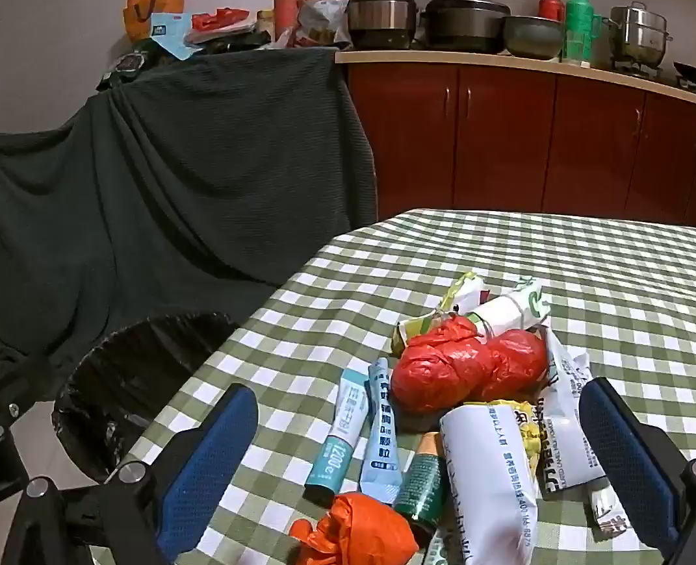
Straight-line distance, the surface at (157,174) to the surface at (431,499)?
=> About 145.3 centimeters
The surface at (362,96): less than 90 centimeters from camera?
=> No
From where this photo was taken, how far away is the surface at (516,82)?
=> About 110.4 centimeters
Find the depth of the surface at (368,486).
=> About 17.8 centimeters
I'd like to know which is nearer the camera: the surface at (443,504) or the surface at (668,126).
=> The surface at (443,504)
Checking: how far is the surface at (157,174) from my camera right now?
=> About 130.8 centimeters
